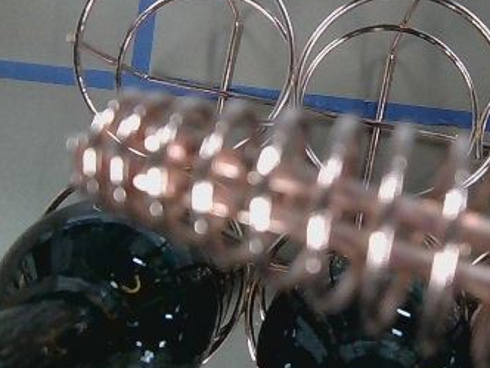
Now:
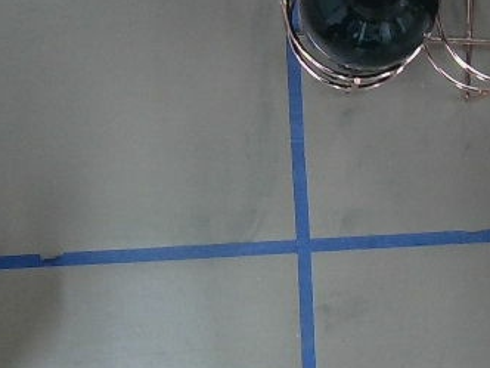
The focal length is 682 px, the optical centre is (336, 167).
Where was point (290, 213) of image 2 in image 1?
out of view
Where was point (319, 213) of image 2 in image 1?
out of view
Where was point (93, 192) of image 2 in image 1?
out of view
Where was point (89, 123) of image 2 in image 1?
out of view
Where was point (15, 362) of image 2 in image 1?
out of view
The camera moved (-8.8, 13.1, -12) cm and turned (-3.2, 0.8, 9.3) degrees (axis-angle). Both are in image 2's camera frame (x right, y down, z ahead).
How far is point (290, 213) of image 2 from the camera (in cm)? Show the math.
Match in image 1: out of view, so can't triangulate
Depth ≈ 49.7 cm
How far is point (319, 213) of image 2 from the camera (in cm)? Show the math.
Match in image 1: out of view, so can't triangulate
Depth ≈ 49.7 cm
